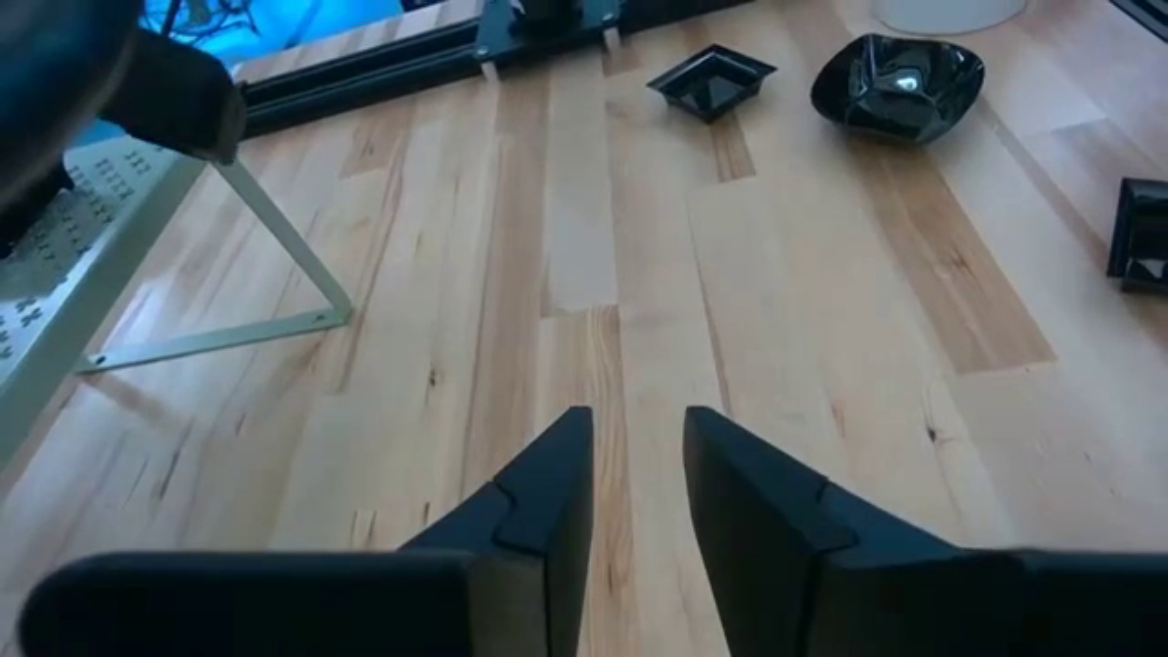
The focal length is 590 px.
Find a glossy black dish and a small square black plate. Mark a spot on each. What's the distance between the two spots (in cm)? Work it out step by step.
Glossy black dish: at (898, 84), depth ≈ 32.1 cm
Small square black plate: at (716, 79), depth ≈ 40.3 cm
Difference across the image ≈ 9.1 cm
Depth difference = 40.3 − 32.1 = 8.2 cm
Total distance = √(difference across the image² + depth difference²) = √(9.1² + 8.2²) = 12.2 cm
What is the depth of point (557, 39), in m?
0.478
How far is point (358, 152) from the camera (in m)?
0.489
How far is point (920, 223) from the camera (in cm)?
29.4
